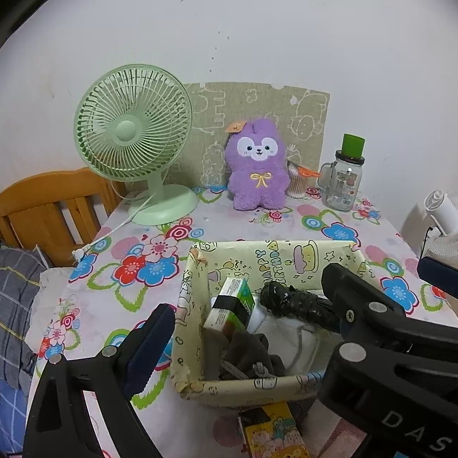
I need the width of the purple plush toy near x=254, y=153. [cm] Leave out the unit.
12.2
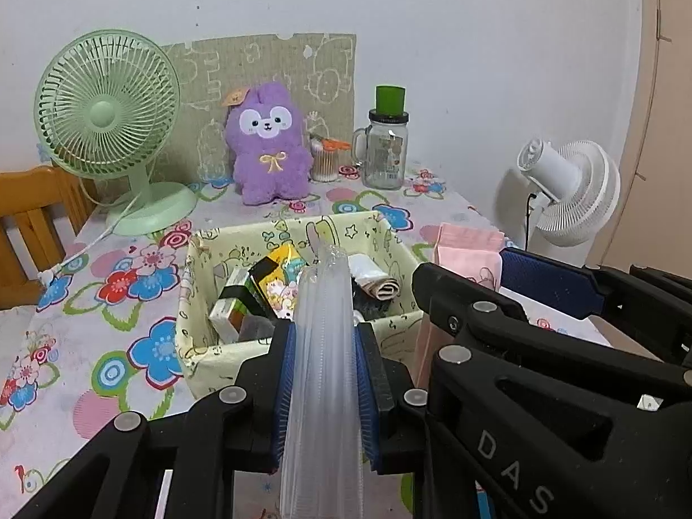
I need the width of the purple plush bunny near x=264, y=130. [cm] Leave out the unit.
12.0
